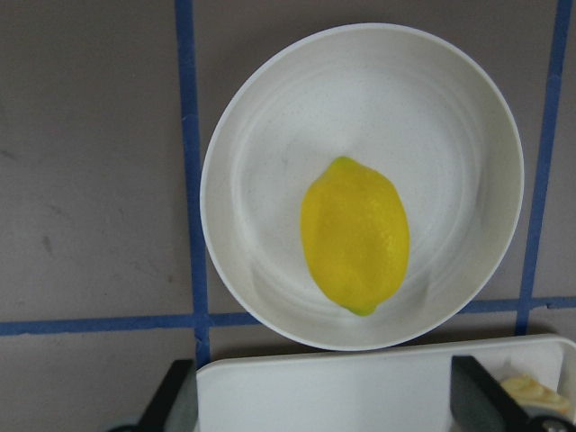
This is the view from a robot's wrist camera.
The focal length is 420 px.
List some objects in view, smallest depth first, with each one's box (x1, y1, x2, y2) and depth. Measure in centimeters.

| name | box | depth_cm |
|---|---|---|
| yellow lemon | [301, 157, 410, 316] | 22.7 |
| white round bowl | [200, 23, 524, 350] | 26.0 |
| beige food item | [500, 374, 571, 415] | 30.6 |
| white rectangular tray | [197, 335, 576, 432] | 31.4 |

